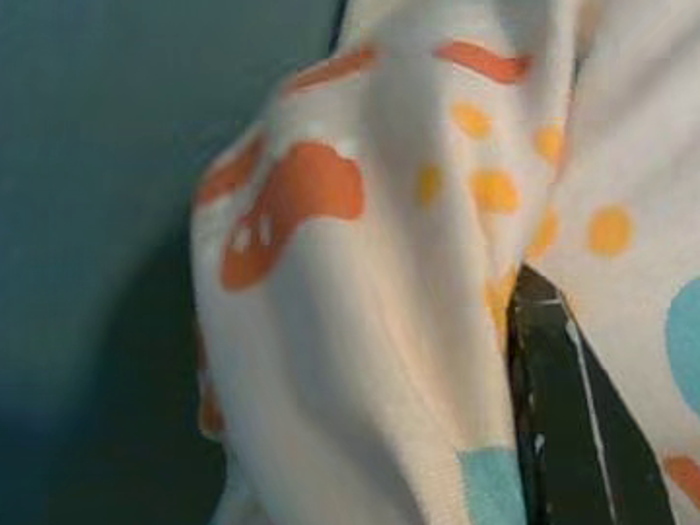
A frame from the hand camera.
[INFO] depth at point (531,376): 80 millimetres
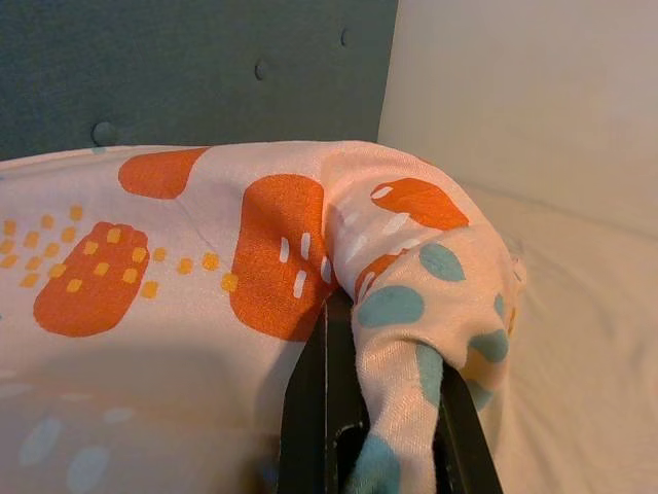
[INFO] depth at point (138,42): 342 millimetres
